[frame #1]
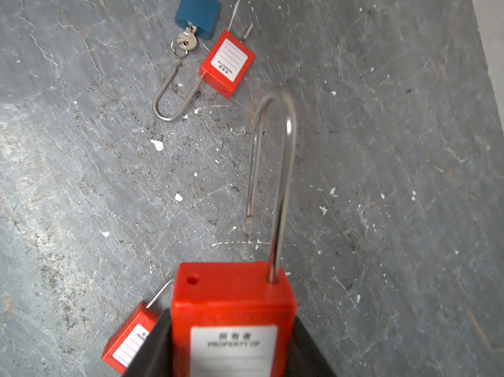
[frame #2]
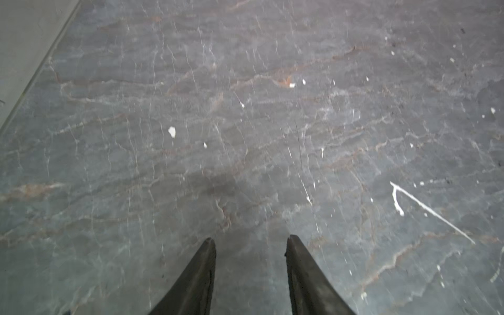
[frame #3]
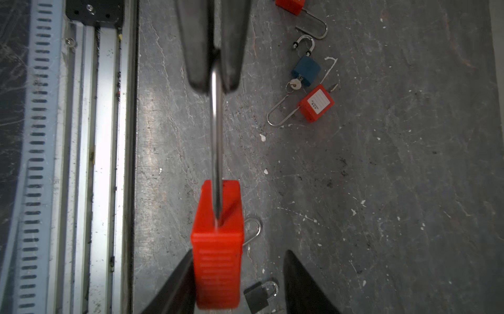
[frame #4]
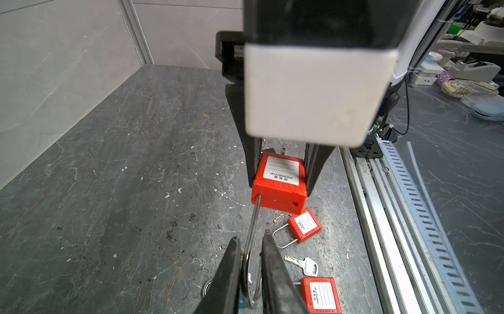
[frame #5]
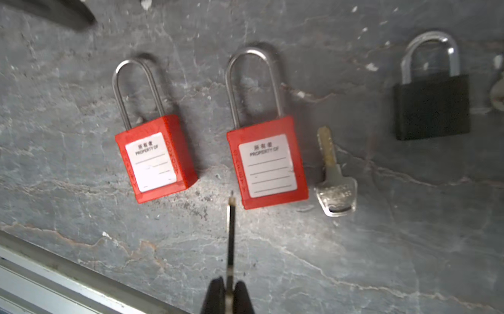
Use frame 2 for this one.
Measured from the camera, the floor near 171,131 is 16.5 cm away.
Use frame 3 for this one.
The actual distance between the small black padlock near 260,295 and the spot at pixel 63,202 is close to 30.2 cm.
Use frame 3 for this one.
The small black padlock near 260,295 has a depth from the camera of 26.3 cm.
